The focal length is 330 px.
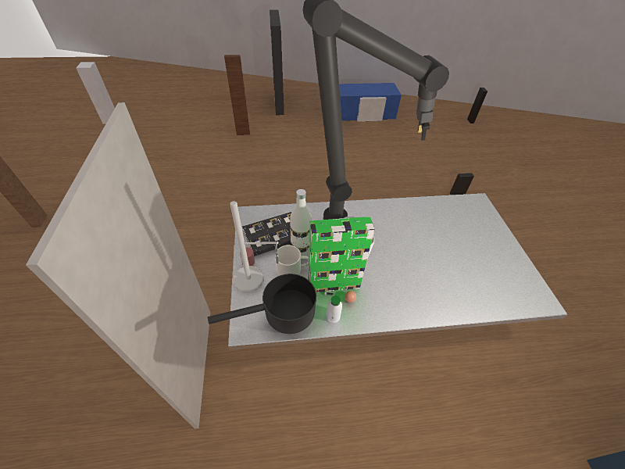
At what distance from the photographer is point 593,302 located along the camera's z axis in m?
2.227

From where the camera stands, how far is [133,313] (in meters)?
1.035

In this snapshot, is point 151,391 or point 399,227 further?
point 151,391

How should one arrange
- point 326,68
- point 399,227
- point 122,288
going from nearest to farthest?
point 326,68 < point 122,288 < point 399,227

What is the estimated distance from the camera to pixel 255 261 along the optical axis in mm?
1249

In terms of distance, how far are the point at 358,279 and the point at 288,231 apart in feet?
1.163

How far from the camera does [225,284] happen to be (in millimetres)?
2242

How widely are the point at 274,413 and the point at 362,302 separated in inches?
38.55

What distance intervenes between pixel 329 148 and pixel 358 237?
0.336 meters

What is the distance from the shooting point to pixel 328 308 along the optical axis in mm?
1046

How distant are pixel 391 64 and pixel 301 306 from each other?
2.607 ft

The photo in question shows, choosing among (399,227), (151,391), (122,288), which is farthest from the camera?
(151,391)

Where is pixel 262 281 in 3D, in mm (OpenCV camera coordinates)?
(-178, 167, 1175)

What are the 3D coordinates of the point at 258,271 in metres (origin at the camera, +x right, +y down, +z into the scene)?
(-0.193, 0.134, 1.201)

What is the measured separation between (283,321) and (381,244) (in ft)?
1.760

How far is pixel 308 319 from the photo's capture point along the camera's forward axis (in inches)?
41.07

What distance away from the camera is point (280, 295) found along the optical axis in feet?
3.769

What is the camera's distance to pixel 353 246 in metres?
0.998

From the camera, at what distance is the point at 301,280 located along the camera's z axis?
3.637 ft

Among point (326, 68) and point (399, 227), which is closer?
point (326, 68)

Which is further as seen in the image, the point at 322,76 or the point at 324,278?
the point at 324,278

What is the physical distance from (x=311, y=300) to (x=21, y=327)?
77.79 inches

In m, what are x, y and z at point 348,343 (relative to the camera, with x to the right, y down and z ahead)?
(0.213, 0.652, 1.989)
